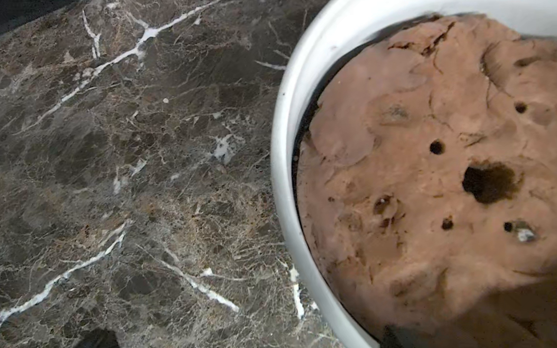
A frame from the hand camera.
**What's the length of the vector from the brown mound seen at [471, 203] to the counter seen at [43, 177]? Use centimetres. Leave out the unit.**
38.6

**Which one is deeper in the image, pixel [348, 193] or the counter seen at [43, 177]?**
counter seen at [43, 177]

**Tell me the distance between the camera and the brown mound seen at [471, 203]. Use centimetres. Leave out the unit.**
17.0

